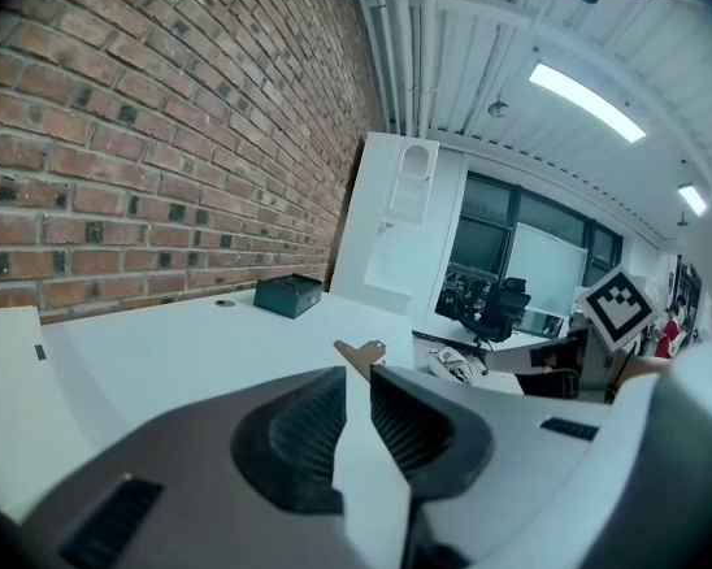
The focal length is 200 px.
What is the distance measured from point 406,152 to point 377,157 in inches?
8.88

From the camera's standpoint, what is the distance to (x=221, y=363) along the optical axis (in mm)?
291

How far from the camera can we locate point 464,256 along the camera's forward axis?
2710mm

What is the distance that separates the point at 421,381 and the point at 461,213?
10.465ft

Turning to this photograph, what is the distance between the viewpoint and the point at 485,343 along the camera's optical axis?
2.343m

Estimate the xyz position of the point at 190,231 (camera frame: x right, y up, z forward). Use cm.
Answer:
(-44.3, 13.5, 42.2)

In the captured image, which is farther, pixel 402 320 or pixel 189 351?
pixel 402 320

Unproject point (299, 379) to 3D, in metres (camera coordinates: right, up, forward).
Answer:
(-0.026, -0.045, 0.086)

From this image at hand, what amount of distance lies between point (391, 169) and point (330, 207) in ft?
1.774

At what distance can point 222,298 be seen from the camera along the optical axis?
1.792 ft

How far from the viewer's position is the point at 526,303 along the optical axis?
1965mm

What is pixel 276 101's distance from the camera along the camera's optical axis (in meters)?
0.503

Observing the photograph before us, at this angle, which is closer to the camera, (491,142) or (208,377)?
(208,377)

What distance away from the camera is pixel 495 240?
2608 mm

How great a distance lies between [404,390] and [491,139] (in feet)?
11.252

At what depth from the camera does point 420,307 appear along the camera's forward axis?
8.625 feet

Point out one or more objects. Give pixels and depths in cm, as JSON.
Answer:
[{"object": "clip", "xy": [361, 355], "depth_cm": 42.6}]

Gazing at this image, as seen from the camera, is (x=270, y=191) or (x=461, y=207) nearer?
(x=270, y=191)
